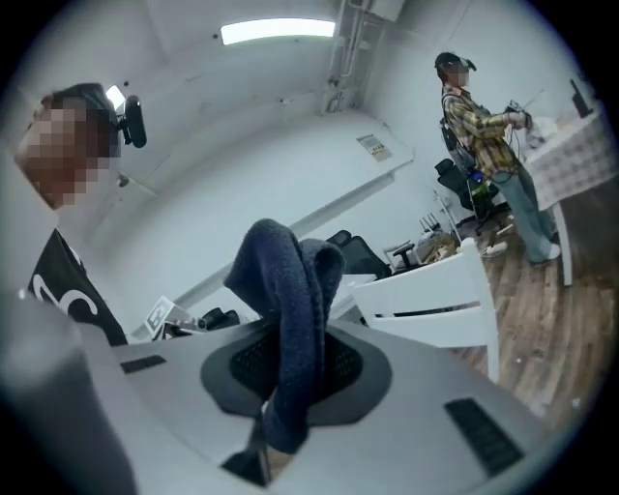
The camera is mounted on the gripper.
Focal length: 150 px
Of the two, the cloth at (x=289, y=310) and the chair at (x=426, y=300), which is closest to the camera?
The cloth.
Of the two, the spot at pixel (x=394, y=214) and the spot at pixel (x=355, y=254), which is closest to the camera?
The spot at pixel (x=355, y=254).
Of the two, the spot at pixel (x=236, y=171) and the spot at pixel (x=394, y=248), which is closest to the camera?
The spot at pixel (x=394, y=248).
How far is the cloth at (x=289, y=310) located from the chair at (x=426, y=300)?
Roughly 0.31 meters.
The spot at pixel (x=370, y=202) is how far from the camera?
Roughly 1.85 meters.
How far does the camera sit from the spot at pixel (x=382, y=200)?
Roughly 1.87 meters.
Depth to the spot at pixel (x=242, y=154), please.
Roughly 1.74 meters.
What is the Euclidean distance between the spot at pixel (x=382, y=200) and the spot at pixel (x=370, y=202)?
Roughly 0.20 meters.
